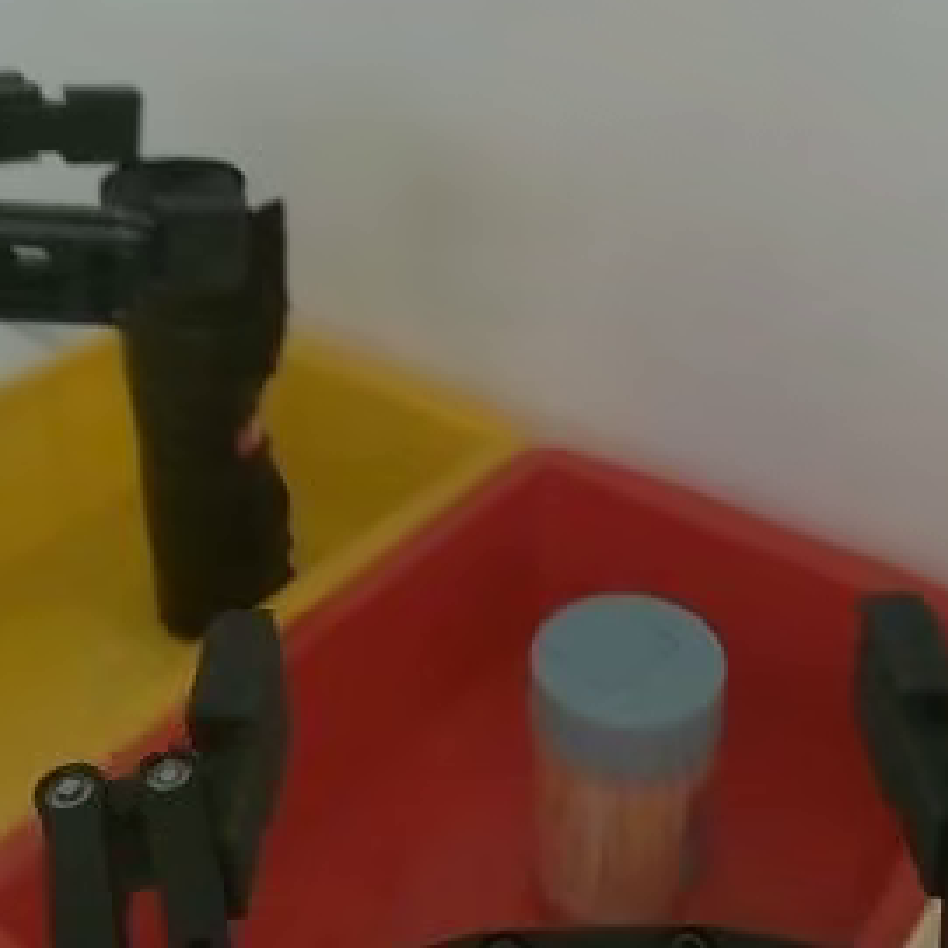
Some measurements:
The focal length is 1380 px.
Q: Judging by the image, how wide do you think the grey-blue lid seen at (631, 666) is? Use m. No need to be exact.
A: 0.05 meters wide.
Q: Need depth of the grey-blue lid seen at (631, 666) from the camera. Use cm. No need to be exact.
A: 34 centimeters or so.
